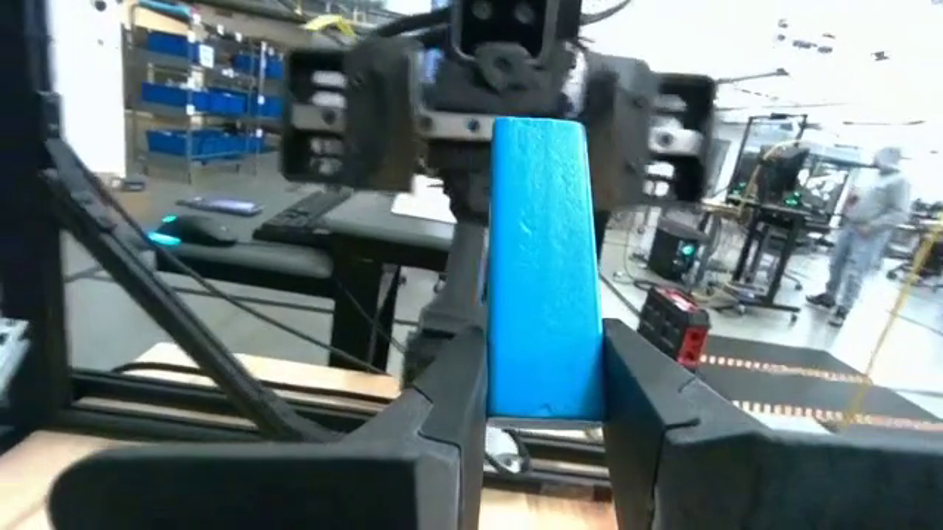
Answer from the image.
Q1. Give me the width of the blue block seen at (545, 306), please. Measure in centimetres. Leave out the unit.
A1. 2.4

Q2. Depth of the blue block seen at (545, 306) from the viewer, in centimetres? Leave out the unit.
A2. 10.3

